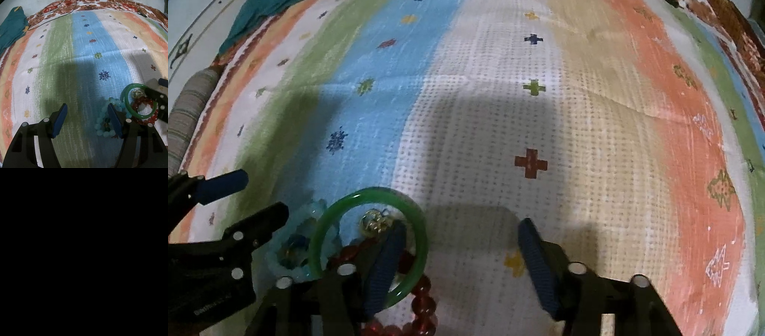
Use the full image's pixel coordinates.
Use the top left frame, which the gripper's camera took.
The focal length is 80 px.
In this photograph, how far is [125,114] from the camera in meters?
0.12

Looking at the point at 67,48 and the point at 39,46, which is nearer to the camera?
the point at 67,48

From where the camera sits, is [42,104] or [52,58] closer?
[42,104]

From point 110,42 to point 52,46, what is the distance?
0.566 feet

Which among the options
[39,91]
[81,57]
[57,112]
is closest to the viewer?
[57,112]

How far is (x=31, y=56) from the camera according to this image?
21.4 cm

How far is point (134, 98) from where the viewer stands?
131mm

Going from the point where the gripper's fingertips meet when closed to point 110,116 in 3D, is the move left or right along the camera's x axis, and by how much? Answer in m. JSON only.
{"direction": "right", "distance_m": 0.031}

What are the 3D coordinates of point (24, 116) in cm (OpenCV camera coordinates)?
(-14.4, 7.7, 13.9)

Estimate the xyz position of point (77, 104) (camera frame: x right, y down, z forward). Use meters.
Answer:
(-0.012, 0.037, 0.142)

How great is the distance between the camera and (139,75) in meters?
0.14

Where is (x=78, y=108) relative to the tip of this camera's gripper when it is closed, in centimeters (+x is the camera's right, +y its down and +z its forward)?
(-1.6, 0.8, 0.9)

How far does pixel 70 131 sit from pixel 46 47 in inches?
9.73

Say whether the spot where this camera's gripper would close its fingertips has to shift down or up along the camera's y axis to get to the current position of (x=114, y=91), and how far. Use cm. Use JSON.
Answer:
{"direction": "up", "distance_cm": 2.3}

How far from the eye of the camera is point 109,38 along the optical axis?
19.8 cm

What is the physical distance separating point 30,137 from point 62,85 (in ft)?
0.39

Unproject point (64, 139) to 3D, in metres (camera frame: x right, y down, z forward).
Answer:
(-0.036, 0.101, 0.115)

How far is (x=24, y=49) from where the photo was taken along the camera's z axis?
24.6cm

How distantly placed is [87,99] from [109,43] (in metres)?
0.16

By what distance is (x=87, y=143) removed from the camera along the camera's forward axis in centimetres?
11.0

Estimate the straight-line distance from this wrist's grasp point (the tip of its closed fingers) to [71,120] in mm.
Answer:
40

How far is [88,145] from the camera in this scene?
108 mm

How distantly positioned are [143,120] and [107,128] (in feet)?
0.25

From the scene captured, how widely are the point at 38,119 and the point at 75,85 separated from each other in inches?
4.31

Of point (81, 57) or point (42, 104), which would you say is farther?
point (81, 57)

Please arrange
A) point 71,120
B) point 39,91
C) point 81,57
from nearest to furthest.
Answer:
point 71,120 → point 39,91 → point 81,57

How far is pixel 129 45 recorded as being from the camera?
179 millimetres
